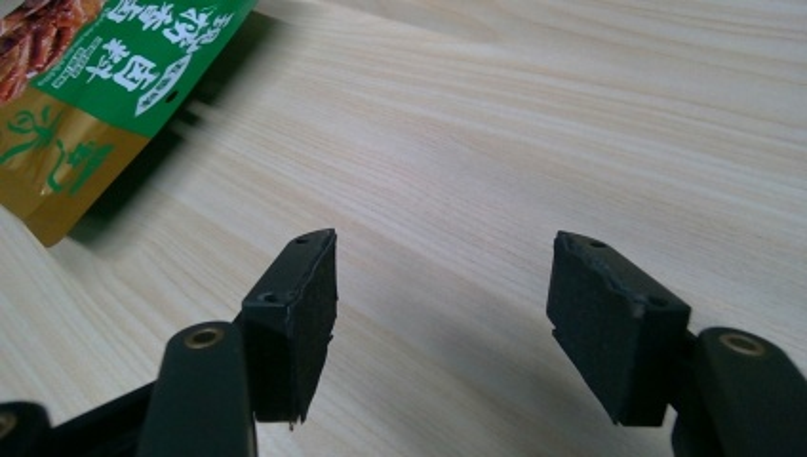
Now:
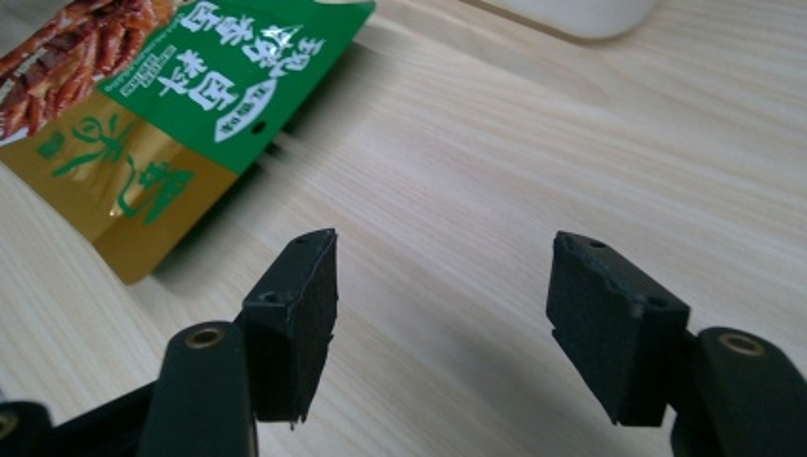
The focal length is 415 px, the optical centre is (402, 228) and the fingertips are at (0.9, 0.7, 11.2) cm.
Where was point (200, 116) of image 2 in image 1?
[124, 96]
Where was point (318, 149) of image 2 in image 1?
[234, 114]
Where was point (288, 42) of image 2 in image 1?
[205, 22]
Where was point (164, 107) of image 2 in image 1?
[91, 93]
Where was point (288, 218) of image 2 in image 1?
[205, 177]
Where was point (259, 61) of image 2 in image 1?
[179, 42]
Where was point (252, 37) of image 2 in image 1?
[171, 20]
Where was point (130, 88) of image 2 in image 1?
[61, 80]
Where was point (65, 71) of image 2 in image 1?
[1, 72]
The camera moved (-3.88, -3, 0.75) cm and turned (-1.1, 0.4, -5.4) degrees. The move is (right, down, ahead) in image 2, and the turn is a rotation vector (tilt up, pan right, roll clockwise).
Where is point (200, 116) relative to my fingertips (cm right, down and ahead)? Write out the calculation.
Same point in image 1: (124, 96)
Lens distortion: small
Corrected for the turn = (124, 96) rotated by (1.1, -0.4, 5.4) degrees = (132, 60)
Shift in x = 132 - 200 = -68 px
Pixels from centre = 132 - 402 = -270 px
Depth = (focal length * move right - pixels from centre * move ahead) / shift = (415 * (-3.88) - (-270) * 0.75) / (-68) = (-1610.2 - (-202.5)) / (-68) = -1407.7 / (-68) = 20.7 cm
Right of the camera = (x - centre x) * depth / focal length = (200 - 402) * 20.7 / 415 = -10.1 cm
Down from the camera = (y - centre y) * depth / focal length = (116 - 228) * 20.7 / 415 = -5.6 cm
Offset = (right, down, depth) - fingertips = (-10.1, -5.6, 20.7) - (0.9, 0.7, 11.2) = (-11.0, -6.3, 9.5) cm
If I closed now, would that point be between the fingertips? no
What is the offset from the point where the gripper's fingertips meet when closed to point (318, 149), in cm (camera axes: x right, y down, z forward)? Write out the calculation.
Same point in image 1: (234, 114)
Lens distortion: small
Corrected for the turn = (234, 114) rotated by (1.1, -0.4, 5.4) degrees = (242, 89)
Shift in x = 242 - 318 = -76 px
Pixels from centre = 242 - 402 = -160 px
Depth = (focal length * move right - pixels from centre * move ahead) / shift = (415 * (-3.88) - (-160) * 0.75) / (-76) = (-1610.2 - (-120)) / (-76) = -1490.2 / (-76) = 19.6 cm
Right of the camera = (x - centre x) * depth / focal length = (318 - 402) * 19.6 / 415 = -4.0 cm
Down from the camera = (y - centre y) * depth / focal length = (149 - 228) * 19.6 / 415 = -3.7 cm
Offset = (right, down, depth) - fingertips = (-4.0, -3.7, 19.6) - (0.9, 0.7, 11.2) = (-4.9, -4.4, 8.4) cm
If I closed now, would that point be between the fingertips? no
